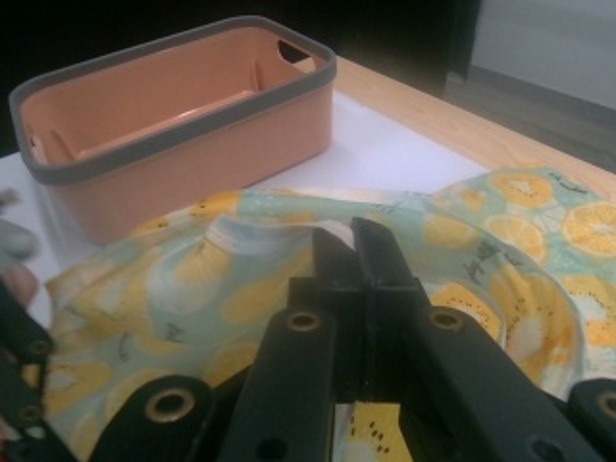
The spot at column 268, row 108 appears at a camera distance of 342 millimeters.
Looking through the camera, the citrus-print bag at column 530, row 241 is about 291 millimeters away.
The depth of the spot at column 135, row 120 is 480 millimeters.
